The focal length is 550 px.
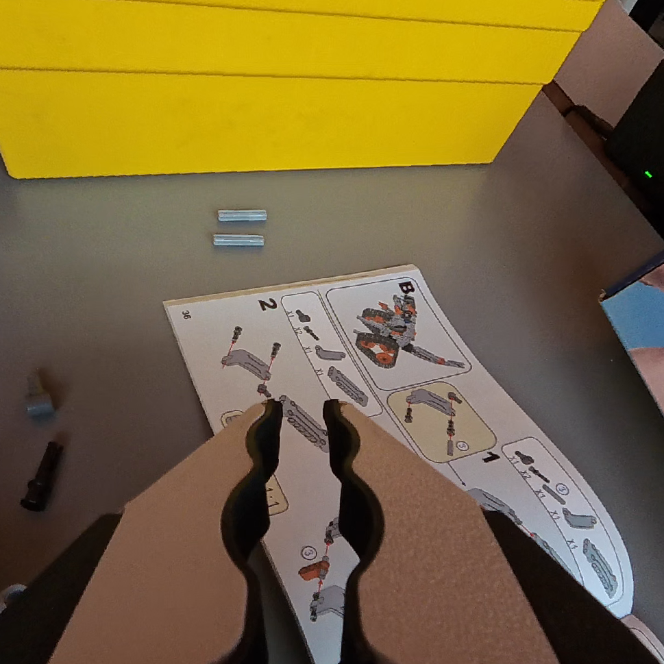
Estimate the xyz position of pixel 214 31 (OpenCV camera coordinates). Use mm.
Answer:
(-46, -110, 240)

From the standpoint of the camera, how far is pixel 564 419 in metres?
0.248

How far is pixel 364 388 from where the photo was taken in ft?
0.745

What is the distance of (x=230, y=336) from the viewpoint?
0.232m

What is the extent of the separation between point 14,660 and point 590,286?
12.47 inches

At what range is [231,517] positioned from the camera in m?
0.089

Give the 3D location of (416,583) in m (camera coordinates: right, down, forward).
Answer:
(0.012, 0.037, 0.076)

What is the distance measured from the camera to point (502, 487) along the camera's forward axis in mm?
197

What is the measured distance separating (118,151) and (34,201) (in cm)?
4.3

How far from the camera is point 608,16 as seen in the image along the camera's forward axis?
57.5 cm

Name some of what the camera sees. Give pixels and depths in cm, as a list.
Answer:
- instruction sheet (409, 421): 21.8 cm
- black pin (42, 474): 16.8 cm
- small grey connector (39, 396): 18.5 cm

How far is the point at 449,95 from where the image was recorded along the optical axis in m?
0.313

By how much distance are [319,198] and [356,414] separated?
201 mm

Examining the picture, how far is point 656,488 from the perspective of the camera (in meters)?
0.234
